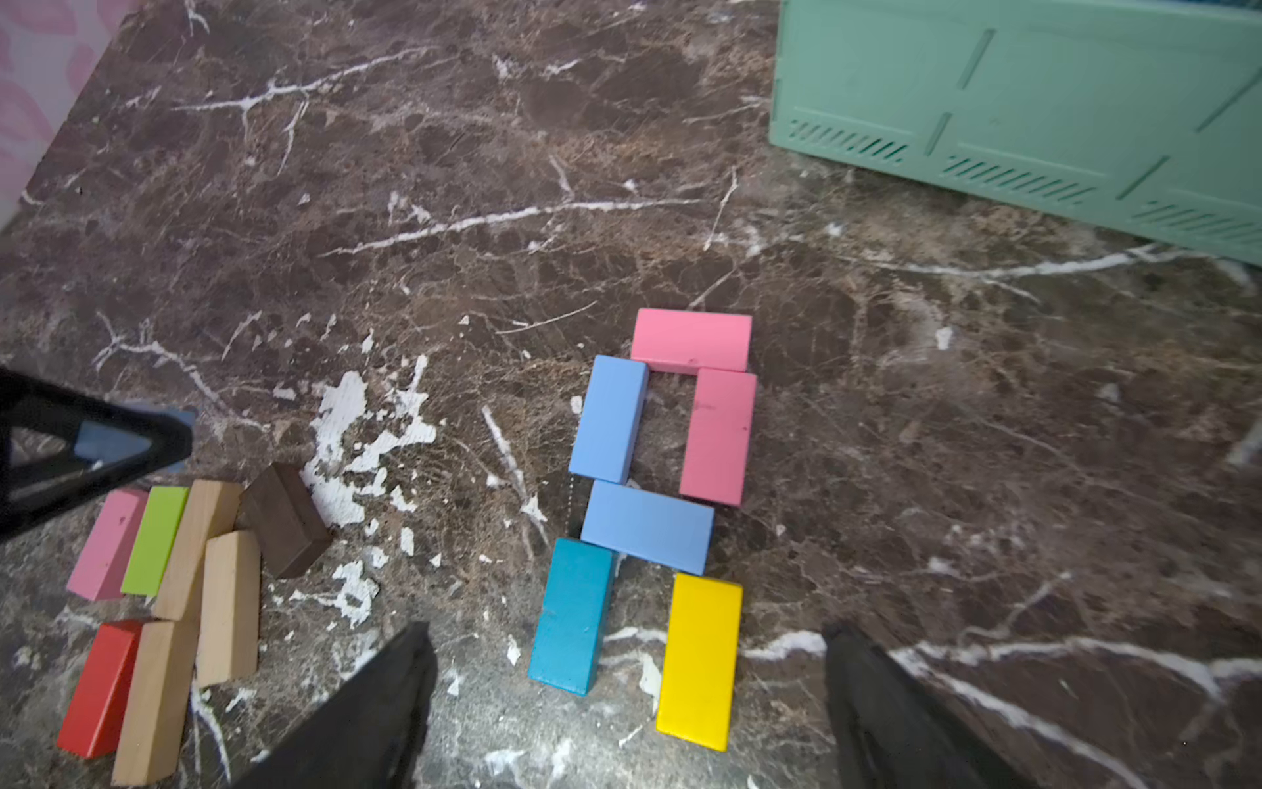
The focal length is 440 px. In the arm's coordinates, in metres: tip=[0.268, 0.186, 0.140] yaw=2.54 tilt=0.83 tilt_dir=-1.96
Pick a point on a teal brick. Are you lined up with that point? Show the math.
Teal brick: pixel (572, 615)
Going straight down, the gripper lands at: (685, 606)
Error right in the picture ~ -0.053 m
Error up in the picture ~ -0.005 m
Picture right, in the arm's axes = (cos(yaw), sin(yaw)) = (cos(2.54), sin(2.54)) = (-0.824, 0.566)
Picture up, in the arm's axes = (-sin(yaw), cos(yaw)) = (-0.566, -0.824)
Move = error right * picture right + error up * picture up = -0.053 * (-0.824, 0.566) + (-0.005) * (-0.566, -0.824) = (0.047, -0.026) m
Target = tip + move = (0.268, 0.186) + (0.047, -0.026) = (0.315, 0.160) m
Length of the move = sqrt(0.047**2 + (-0.026)**2) = 0.054 m
Lined up (within 0.02 m)? 0.054 >= 0.02, so no
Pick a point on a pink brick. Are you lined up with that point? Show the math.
Pink brick: pixel (107, 543)
Going straight down, the gripper lands at: (685, 606)
Error right in the picture ~ -0.364 m
Error up in the picture ~ 0.027 m
Picture right, in the arm's axes = (cos(yaw), sin(yaw)) = (cos(2.54), sin(2.54)) = (-0.824, 0.566)
Picture up, in the arm's axes = (-sin(yaw), cos(yaw)) = (-0.566, -0.824)
Move = error right * picture right + error up * picture up = -0.364 * (-0.824, 0.566) + 0.027 * (-0.566, -0.824) = (0.285, -0.228) m
Target = tip + move = (0.268, 0.186) + (0.285, -0.228) = (0.553, -0.042) m
Length of the move = sqrt(0.285**2 + (-0.228)**2) = 0.365 m
Lined up (within 0.02 m)? 0.365 >= 0.02, so no
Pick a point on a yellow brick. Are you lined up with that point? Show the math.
Yellow brick: pixel (701, 661)
Going straight down, the gripper lands at: (685, 606)
Error right in the picture ~ 0.006 m
Error up in the picture ~ -0.021 m
Picture right, in the arm's axes = (cos(yaw), sin(yaw)) = (cos(2.54), sin(2.54)) = (-0.824, 0.566)
Picture up, in the arm's axes = (-sin(yaw), cos(yaw)) = (-0.566, -0.824)
Move = error right * picture right + error up * picture up = 0.006 * (-0.824, 0.566) + (-0.021) * (-0.566, -0.824) = (0.007, 0.021) m
Target = tip + move = (0.268, 0.186) + (0.007, 0.021) = (0.275, 0.207) m
Length of the move = sqrt(0.007**2 + 0.021**2) = 0.022 m
Lined up (within 0.02 m)? 0.022 >= 0.02, so no
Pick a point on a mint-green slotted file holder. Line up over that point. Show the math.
Mint-green slotted file holder: pixel (1024, 102)
Going straight down, the gripper lands at: (685, 606)
Error right in the picture ~ 0.156 m
Error up in the picture ~ 0.187 m
Picture right, in the arm's axes = (cos(yaw), sin(yaw)) = (cos(2.54), sin(2.54)) = (-0.824, 0.566)
Picture up, in the arm's axes = (-sin(yaw), cos(yaw)) = (-0.566, -0.824)
Move = error right * picture right + error up * picture up = 0.156 * (-0.824, 0.566) + 0.187 * (-0.566, -0.824) = (-0.234, -0.066) m
Target = tip + move = (0.268, 0.186) + (-0.234, -0.066) = (0.034, 0.120) m
Length of the move = sqrt((-0.234)**2 + (-0.066)**2) = 0.243 m
Lined up before the move (within 0.02 m)? 0.243 >= 0.02, so no
